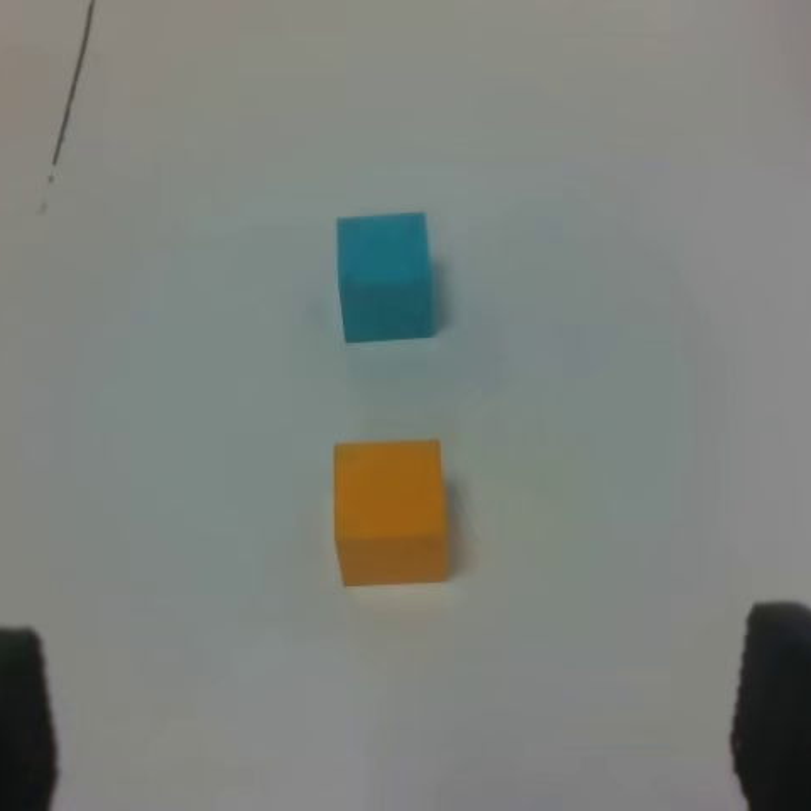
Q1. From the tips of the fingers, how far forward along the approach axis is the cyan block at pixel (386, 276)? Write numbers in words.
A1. thirty-two centimetres

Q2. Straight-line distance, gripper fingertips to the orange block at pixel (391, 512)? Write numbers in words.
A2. twenty-four centimetres

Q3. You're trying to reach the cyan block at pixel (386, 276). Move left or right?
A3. right

